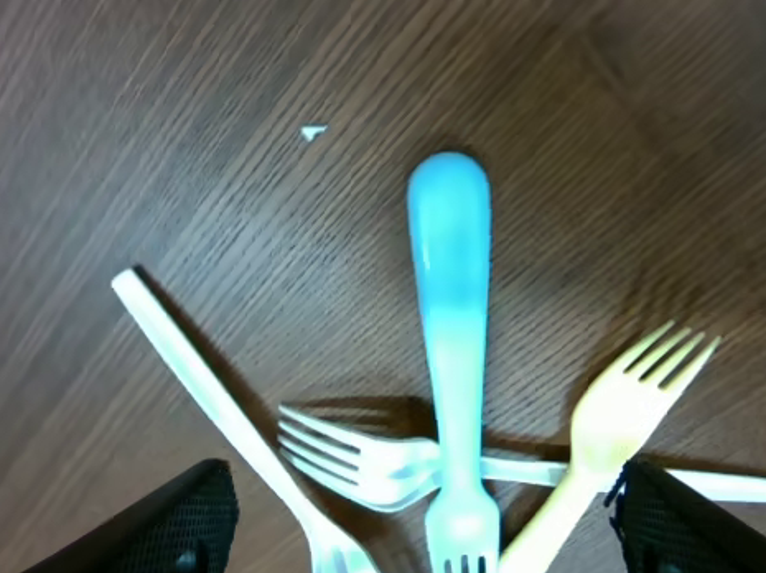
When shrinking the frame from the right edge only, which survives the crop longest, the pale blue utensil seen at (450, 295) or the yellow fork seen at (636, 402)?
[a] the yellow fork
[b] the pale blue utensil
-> [b]
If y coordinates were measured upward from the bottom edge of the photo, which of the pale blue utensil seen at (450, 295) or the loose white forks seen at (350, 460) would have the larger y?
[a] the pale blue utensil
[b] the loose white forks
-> [a]
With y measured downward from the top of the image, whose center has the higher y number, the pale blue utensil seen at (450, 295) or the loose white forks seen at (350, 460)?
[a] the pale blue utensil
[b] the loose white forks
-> [b]
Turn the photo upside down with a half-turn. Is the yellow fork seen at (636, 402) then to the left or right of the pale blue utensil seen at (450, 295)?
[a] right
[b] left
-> [b]
